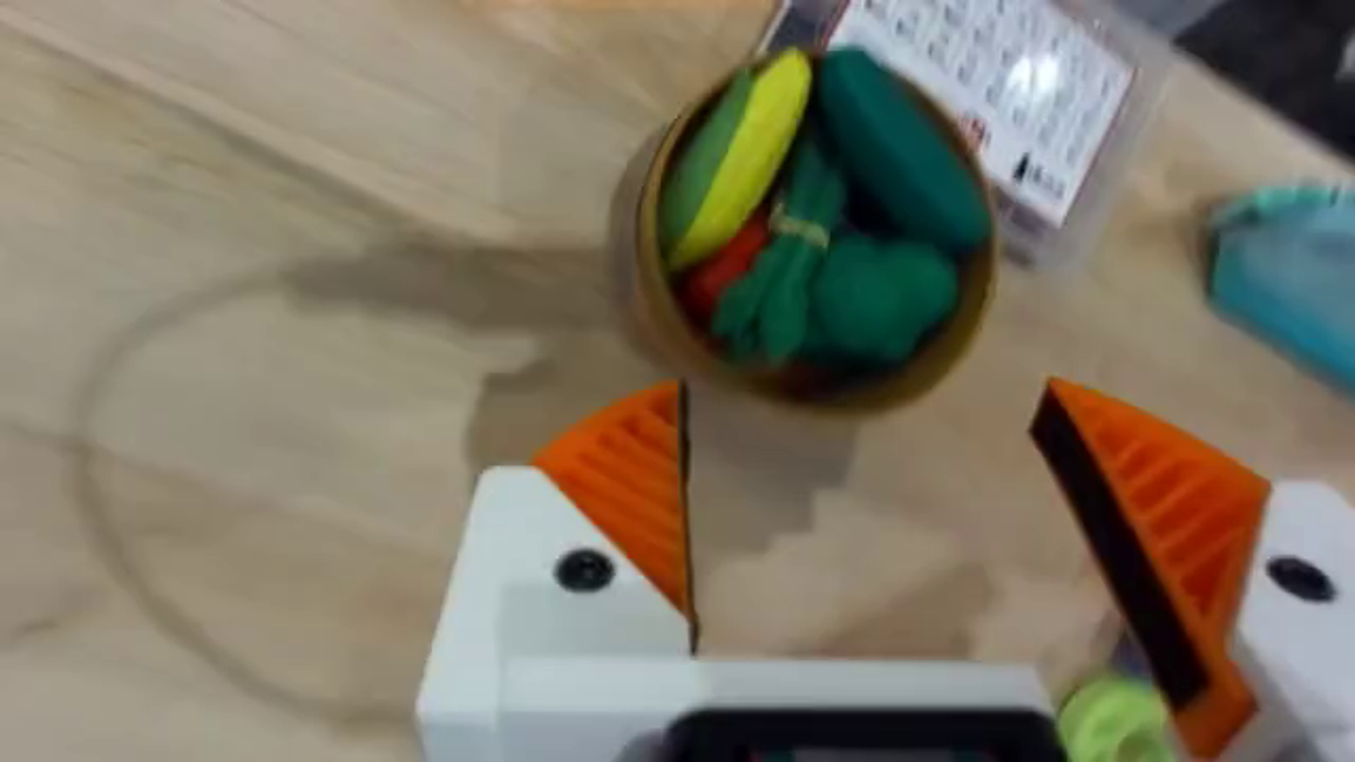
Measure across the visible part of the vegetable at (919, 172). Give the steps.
True size ≈ 9.0 cm
Endpoints: (820, 68), (984, 240)
Apparent size = √((984 - 820)² + (240 - 68)²) = 238 px
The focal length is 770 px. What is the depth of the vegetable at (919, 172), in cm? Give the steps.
Distance = focal length × true size / apparent size = 770 × 9.0 / 238 = 29.1 cm
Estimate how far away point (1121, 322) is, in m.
0.43
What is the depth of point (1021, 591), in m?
0.41
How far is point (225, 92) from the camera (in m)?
0.31
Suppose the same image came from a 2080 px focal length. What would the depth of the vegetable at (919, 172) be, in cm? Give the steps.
Distance = focal length × true size / apparent size = 2080 × 9.0 / 238 = 78.7 cm
